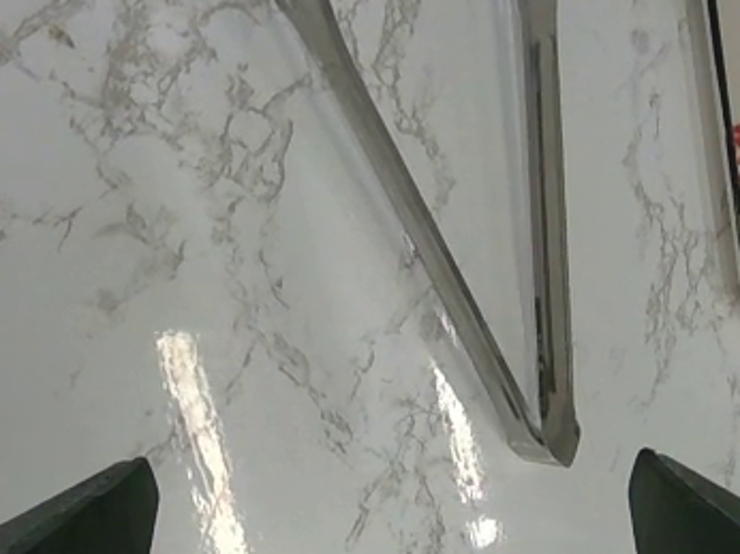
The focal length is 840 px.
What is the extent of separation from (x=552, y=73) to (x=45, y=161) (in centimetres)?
21.6

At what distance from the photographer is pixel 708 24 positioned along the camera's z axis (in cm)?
44.4

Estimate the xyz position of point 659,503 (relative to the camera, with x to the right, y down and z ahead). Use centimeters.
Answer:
(4.6, 3.6, 12.8)

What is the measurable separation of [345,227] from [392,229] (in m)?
0.022

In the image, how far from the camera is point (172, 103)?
309mm

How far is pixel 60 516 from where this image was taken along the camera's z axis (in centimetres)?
10.9

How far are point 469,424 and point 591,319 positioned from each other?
8.8 centimetres

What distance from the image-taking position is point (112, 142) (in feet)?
0.976

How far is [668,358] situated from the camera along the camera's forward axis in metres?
0.432

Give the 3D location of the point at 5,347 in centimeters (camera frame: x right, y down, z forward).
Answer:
(-11.9, 2.3, 27.4)

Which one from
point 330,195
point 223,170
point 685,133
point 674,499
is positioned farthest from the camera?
point 685,133

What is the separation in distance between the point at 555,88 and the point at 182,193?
0.567 ft

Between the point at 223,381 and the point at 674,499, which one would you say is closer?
the point at 674,499

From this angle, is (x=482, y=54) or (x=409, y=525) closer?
(x=409, y=525)

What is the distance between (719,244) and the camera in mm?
457

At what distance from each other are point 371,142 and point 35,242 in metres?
0.136

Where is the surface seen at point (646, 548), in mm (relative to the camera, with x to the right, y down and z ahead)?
(46, 45, 134)

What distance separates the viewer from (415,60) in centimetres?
36.4

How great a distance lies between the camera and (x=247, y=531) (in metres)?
0.310

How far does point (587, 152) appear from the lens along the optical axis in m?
0.410

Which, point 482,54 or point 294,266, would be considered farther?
point 482,54

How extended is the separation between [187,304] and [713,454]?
0.996 feet

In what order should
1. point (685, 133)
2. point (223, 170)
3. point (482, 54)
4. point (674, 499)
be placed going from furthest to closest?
1. point (685, 133)
2. point (482, 54)
3. point (223, 170)
4. point (674, 499)
